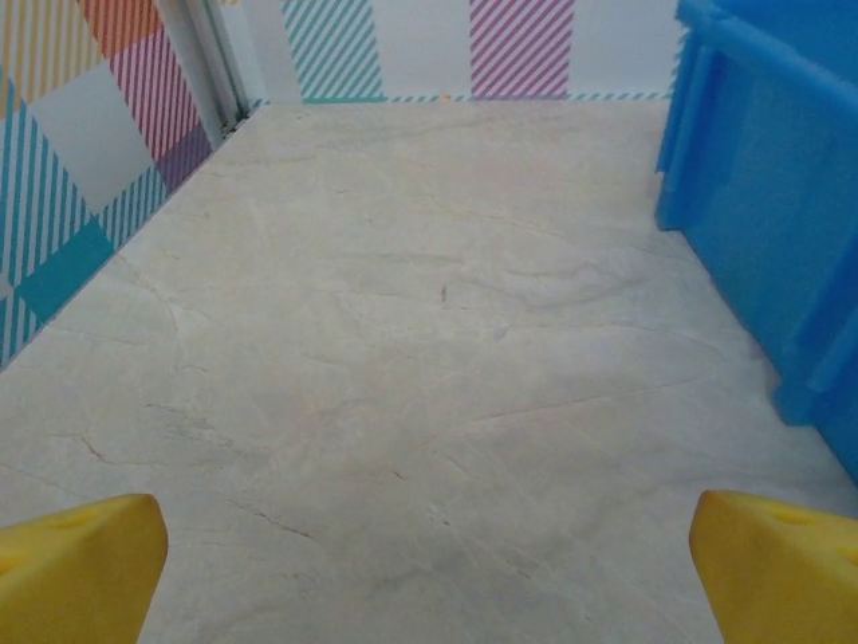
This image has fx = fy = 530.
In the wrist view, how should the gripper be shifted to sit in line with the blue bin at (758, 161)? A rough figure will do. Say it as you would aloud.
right fourteen centimetres, up four centimetres
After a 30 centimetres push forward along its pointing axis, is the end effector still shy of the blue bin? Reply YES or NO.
NO
